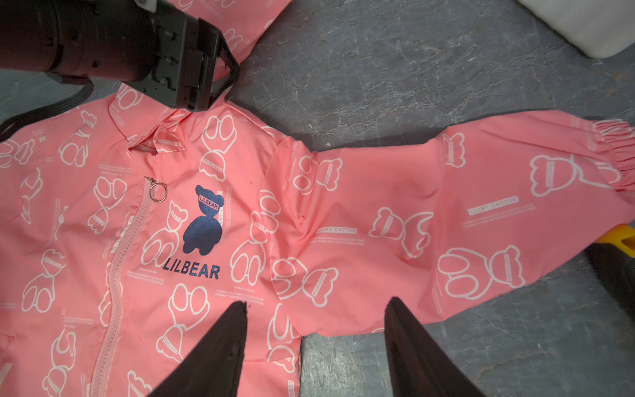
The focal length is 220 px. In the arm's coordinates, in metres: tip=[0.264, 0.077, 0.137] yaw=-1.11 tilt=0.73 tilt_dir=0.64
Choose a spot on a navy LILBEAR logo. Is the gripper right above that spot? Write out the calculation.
Navy LILBEAR logo: pixel (203, 227)
Where the gripper would land: (332, 287)
Gap right in the image ≈ -0.137 m
Gap up in the image ≈ 0.050 m
Image right, in the arm's axes = (cos(yaw), sin(yaw)) = (cos(-1.11), sin(-1.11)) = (0.445, -0.896)
Image up, in the arm's axes = (-sin(yaw), cos(yaw)) = (0.896, 0.445)
Move = gap right × image right + gap up × image up = -0.137 × (0.445, -0.896) + 0.050 × (0.896, 0.445) = (-0.016, 0.145) m
Goal = tip + move = (0.264, 0.077) + (-0.016, 0.145) = (0.248, 0.222) m
Length of the move = √((-0.016)² + 0.145²) = 0.146 m
Lined up (within 0.02 m)? 0.146 ≥ 0.02, so no
